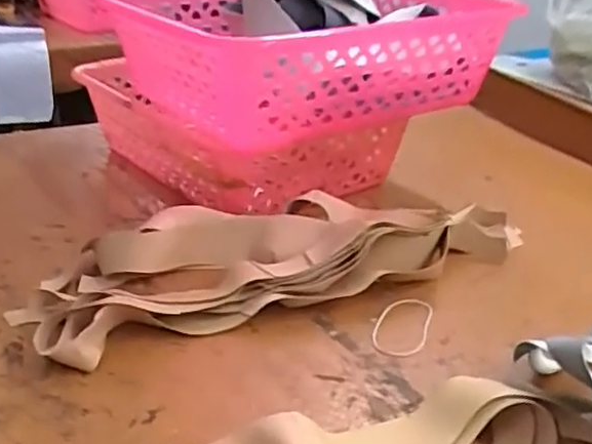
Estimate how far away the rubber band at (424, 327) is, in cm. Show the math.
Endpoints: (373, 328), (429, 327)
Physical size ~ 5.3 cm
Apparent size = sqrt((429 - 373)**2 + (328 - 327)**2) = 56 px
Focal length ~ 660 px
Distance = focal length * physical size / apparent size = 660 * 5.3 / 56 = 62.5 cm
